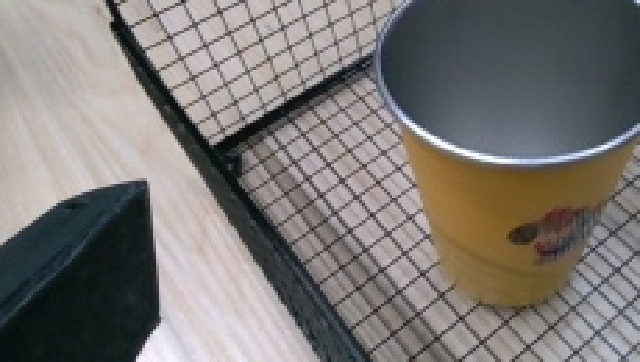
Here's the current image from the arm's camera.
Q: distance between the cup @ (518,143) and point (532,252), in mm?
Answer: Close to 62 mm.
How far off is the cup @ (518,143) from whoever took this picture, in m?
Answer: Somewhere near 0.241 m.
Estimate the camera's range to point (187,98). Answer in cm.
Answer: About 36.7 cm.
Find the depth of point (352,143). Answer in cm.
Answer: 31.7 cm.
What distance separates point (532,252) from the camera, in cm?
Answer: The depth is 19.4 cm.
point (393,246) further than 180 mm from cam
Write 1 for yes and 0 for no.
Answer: 1
